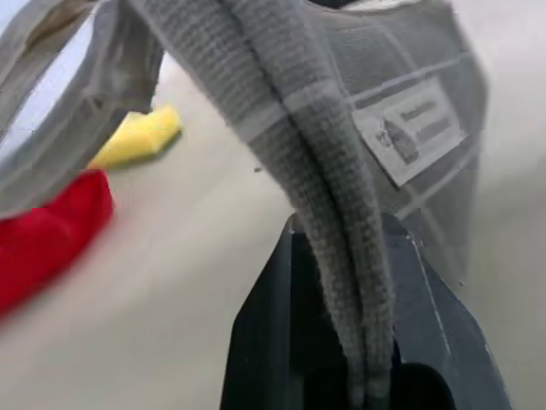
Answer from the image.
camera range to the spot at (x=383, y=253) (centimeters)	6.0
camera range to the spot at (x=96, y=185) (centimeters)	34.2
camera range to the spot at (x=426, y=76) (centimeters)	13.6
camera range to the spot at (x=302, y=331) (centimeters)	6.1
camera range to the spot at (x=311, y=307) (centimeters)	6.4
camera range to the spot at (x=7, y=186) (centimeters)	8.2
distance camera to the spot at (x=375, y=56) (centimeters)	12.4
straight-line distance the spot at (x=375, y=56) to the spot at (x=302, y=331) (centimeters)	8.7
